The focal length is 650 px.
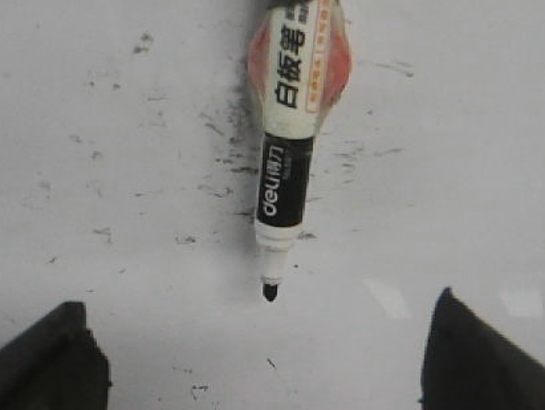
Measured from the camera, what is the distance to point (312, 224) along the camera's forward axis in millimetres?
219

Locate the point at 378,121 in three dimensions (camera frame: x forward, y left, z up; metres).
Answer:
(0.202, -0.033, 0.026)

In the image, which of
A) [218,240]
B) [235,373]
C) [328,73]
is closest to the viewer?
[328,73]

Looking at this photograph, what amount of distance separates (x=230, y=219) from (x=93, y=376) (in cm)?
11.4

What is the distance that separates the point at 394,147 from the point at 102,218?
99mm

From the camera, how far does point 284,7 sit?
0.16m

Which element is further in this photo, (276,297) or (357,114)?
(276,297)

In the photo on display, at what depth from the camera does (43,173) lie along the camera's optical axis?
21.0 cm

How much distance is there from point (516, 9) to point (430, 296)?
99mm

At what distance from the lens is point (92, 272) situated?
22.6 cm

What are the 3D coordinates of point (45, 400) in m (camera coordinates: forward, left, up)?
(0.090, 0.031, -0.027)

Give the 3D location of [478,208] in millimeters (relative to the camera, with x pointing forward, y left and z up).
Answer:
(216, -68, -1)

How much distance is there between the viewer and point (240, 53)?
0.634 feet

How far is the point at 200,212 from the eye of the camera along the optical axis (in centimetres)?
21.6

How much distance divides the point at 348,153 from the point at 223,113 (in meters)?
0.04

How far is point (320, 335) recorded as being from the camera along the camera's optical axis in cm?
23.9

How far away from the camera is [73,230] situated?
0.22 m

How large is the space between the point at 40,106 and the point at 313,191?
90mm

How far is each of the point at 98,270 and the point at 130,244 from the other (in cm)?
1.6

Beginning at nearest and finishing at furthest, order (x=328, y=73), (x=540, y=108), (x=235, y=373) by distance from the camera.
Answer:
(x=328, y=73), (x=540, y=108), (x=235, y=373)

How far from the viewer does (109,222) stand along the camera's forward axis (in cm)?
21.7

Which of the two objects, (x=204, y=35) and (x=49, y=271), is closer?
(x=204, y=35)
